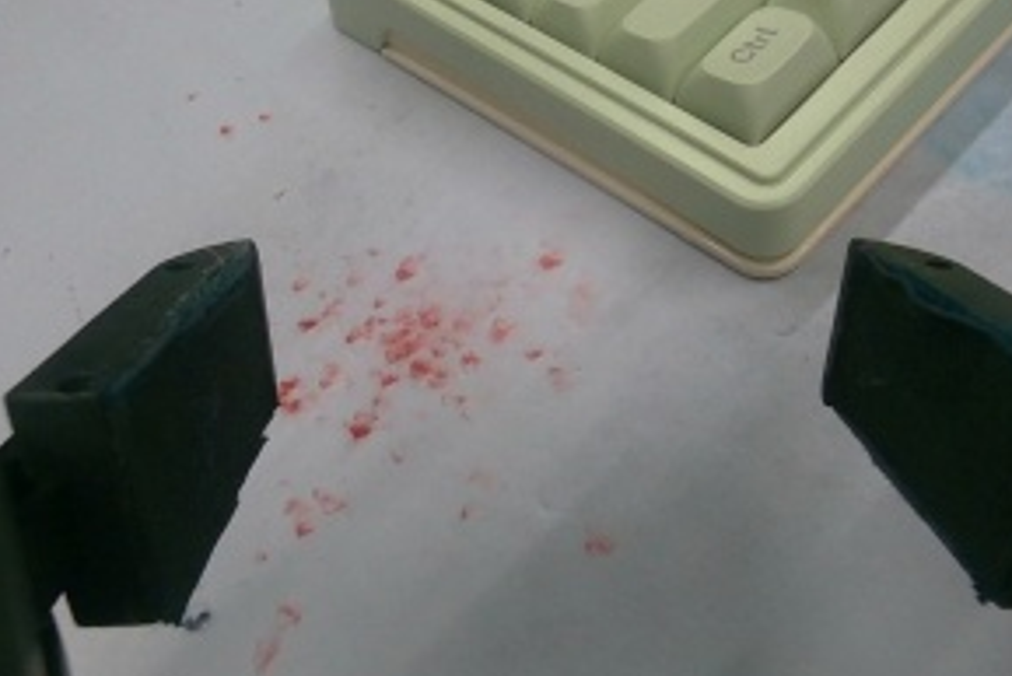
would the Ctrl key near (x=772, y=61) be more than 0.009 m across yes
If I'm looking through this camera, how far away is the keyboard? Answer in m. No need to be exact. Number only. 0.13
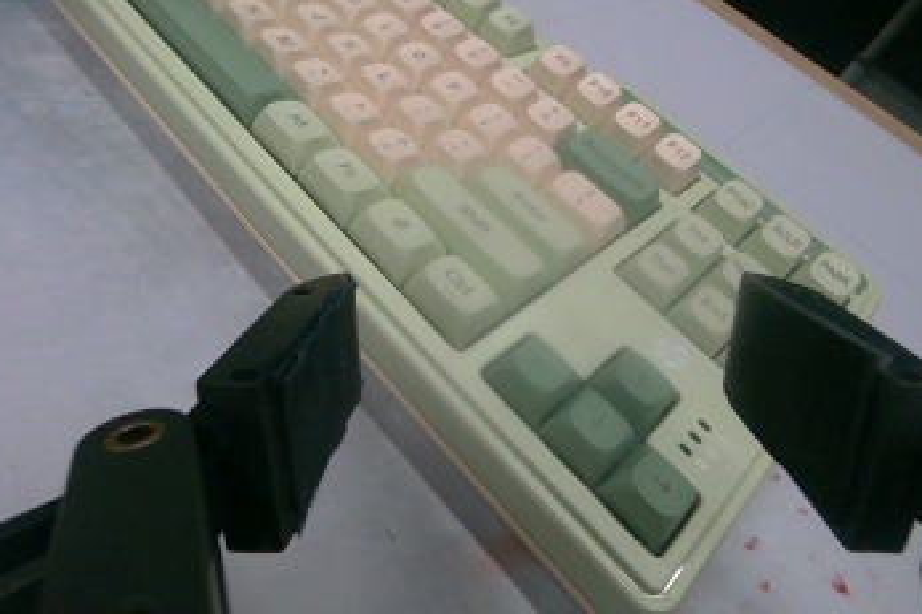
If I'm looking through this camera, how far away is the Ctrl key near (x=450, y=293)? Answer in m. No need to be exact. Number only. 0.14
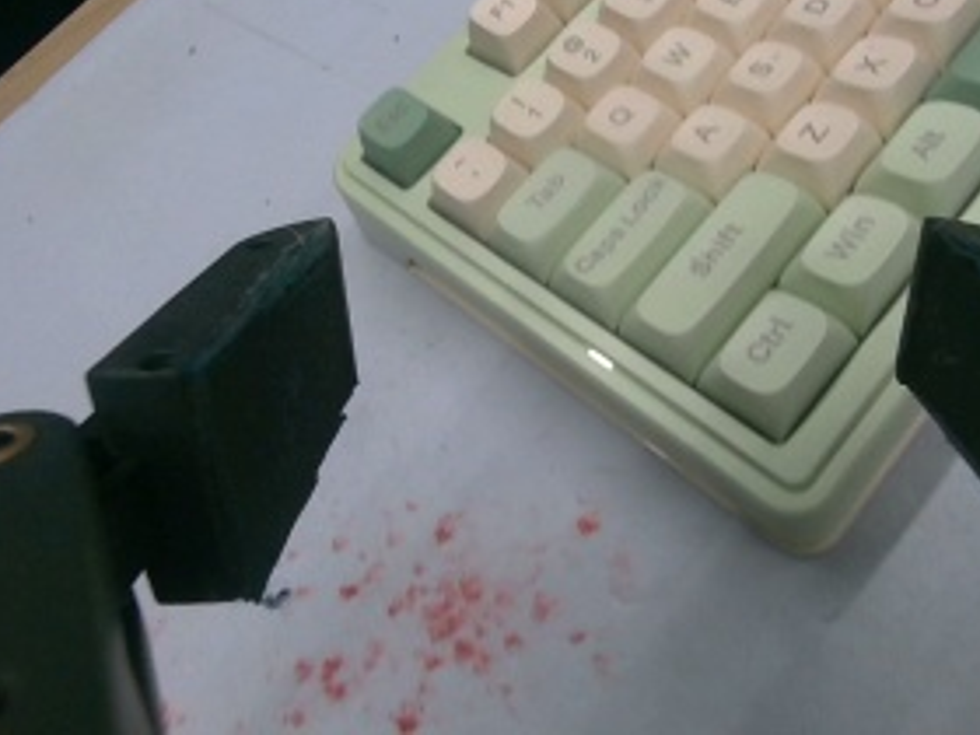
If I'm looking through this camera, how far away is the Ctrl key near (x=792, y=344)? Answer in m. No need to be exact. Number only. 0.12
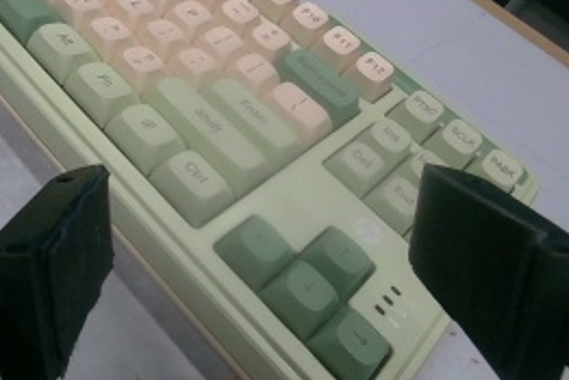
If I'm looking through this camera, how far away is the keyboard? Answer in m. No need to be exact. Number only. 0.18
